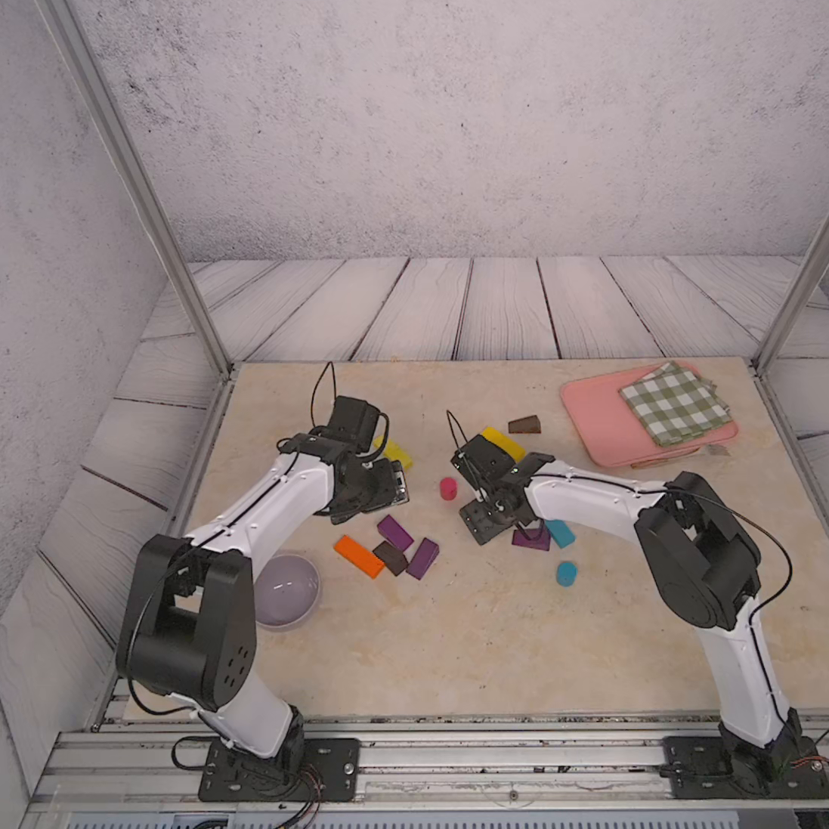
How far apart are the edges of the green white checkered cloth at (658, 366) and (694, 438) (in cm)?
17.7
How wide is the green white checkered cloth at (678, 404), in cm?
18.1
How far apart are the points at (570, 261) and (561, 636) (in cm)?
66.8
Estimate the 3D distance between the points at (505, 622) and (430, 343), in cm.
60.4
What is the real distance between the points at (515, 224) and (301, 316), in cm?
47.8
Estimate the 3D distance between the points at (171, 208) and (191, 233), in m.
0.054
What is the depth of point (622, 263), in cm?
109.4
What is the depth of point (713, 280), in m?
1.124
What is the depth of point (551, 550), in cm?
95.9
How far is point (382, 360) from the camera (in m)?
1.274
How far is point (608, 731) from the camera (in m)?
0.802
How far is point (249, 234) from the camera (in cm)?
104.0
